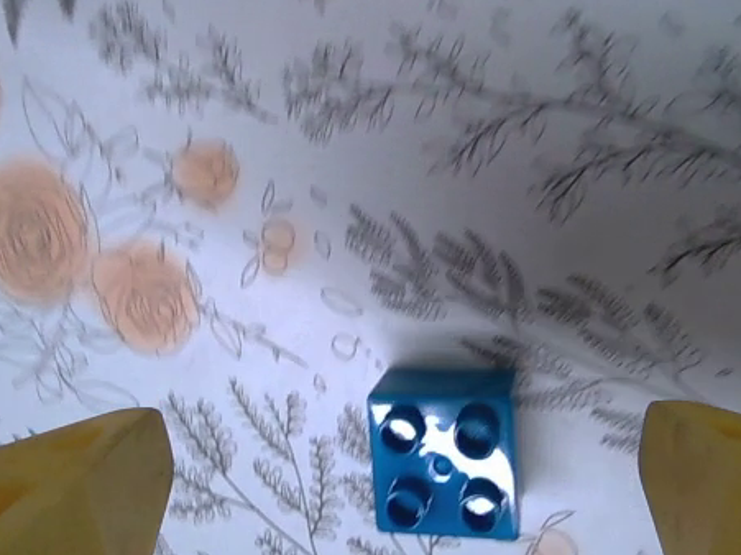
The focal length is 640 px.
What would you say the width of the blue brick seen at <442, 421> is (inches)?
1.2
